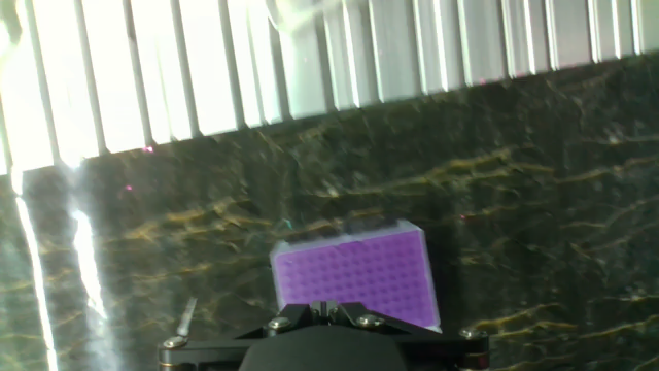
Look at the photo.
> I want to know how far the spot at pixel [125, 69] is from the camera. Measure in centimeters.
Roughly 32 centimetres
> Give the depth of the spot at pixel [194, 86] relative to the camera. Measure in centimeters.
Roughly 32 centimetres
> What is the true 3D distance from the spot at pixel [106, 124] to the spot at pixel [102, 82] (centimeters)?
Roughly 3 centimetres
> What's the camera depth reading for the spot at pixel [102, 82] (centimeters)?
Roughly 32 centimetres
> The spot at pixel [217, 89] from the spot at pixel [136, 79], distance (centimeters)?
Roughly 6 centimetres
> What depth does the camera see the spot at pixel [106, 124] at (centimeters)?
Roughly 32 centimetres
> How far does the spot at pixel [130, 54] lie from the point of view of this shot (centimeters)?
Roughly 32 centimetres
